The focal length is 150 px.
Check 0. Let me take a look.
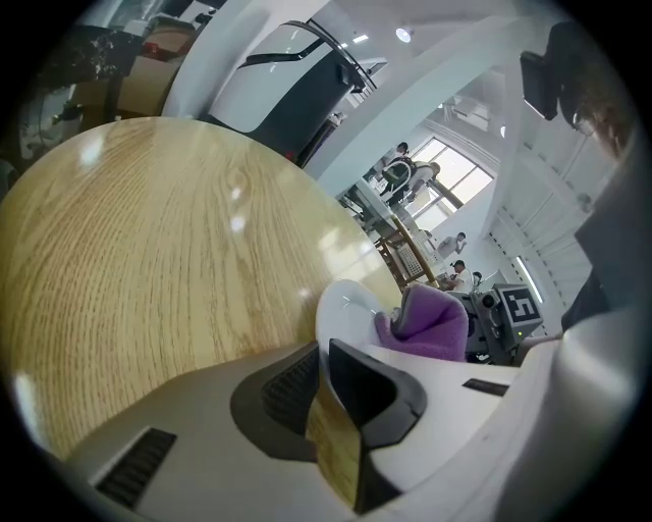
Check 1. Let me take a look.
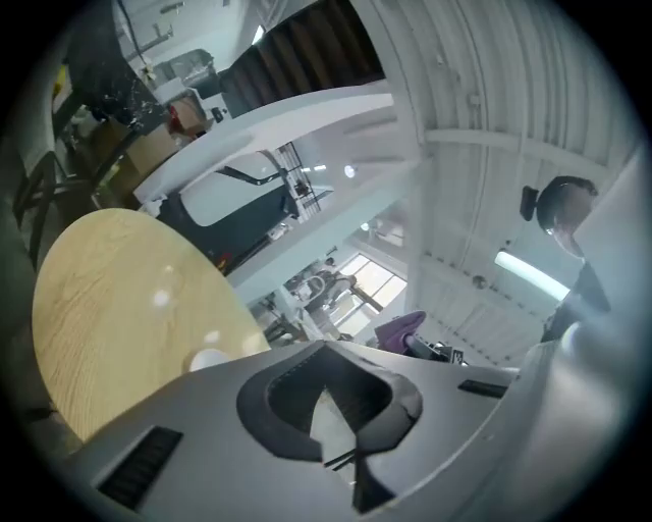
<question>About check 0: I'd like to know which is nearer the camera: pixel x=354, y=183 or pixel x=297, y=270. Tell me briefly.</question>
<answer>Pixel x=297, y=270.</answer>
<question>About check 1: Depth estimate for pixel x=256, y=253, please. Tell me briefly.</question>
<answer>I'd say 52.1 inches.</answer>
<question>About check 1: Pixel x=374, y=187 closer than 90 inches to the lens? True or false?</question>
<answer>True.</answer>
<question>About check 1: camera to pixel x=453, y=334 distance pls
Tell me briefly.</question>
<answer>It's 109.3 inches away.</answer>
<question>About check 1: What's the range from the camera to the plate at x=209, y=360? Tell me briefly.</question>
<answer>It's about 8.4 inches away.</answer>
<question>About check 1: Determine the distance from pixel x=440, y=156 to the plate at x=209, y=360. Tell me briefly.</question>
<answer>Looks like 86.0 inches.</answer>
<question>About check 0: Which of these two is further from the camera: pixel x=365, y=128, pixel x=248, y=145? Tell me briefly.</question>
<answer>It would be pixel x=365, y=128.</answer>
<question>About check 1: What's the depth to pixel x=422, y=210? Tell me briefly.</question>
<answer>Pixel x=422, y=210 sits about 65.7 inches away.</answer>
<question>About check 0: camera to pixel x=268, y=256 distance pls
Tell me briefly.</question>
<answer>Looks like 5.1 inches.</answer>
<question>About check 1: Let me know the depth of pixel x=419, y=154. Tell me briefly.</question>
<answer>Somewhere near 47.8 inches.</answer>
